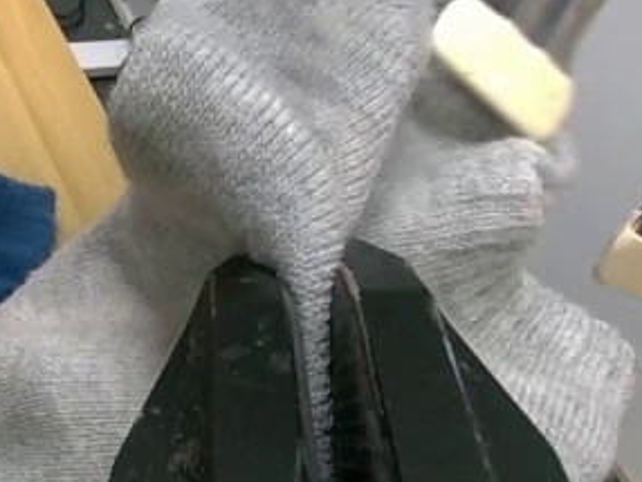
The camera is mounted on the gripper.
The distance from the camera to the spot at pixel 470,86 comes out to 11.9 centimetres.
In camera coordinates, the spot at pixel 52,393 has a depth of 11.3 centimetres.
The range from the camera to the grey sock near 268,155 is 9.3 centimetres.
Between the spot at pixel 283,258 and the spot at pixel 54,178, the nearer to the camera turns out to be the spot at pixel 283,258.
The distance from the camera to the spot at pixel 209,131 comes out to 9.5 centimetres.
Of the spot at pixel 333,267 and the spot at pixel 46,216, the more remote from the camera is the spot at pixel 46,216.
